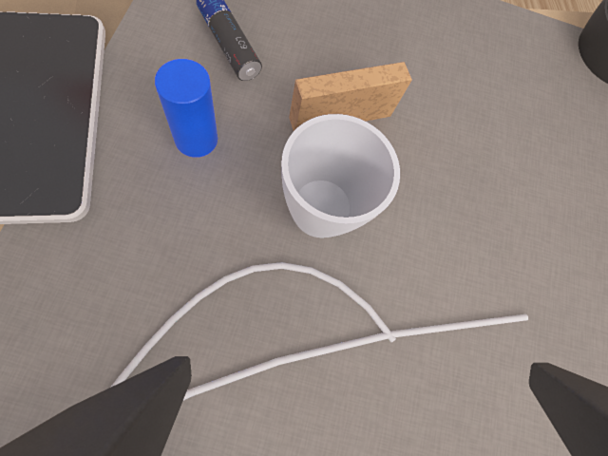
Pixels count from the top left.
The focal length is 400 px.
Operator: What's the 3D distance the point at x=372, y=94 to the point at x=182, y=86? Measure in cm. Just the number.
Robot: 11.2
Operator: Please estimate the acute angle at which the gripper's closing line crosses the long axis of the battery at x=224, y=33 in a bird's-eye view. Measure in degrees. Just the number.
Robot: 60
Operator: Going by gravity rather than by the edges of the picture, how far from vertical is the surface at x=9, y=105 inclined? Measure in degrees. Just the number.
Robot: 90
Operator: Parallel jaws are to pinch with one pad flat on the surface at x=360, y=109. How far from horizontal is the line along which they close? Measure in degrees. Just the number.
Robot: 0
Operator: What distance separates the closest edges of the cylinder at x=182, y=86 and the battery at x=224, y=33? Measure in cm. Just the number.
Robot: 3.6
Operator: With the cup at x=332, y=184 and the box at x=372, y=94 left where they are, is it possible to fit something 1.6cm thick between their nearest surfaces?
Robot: yes
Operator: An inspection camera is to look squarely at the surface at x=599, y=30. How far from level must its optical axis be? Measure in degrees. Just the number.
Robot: 9
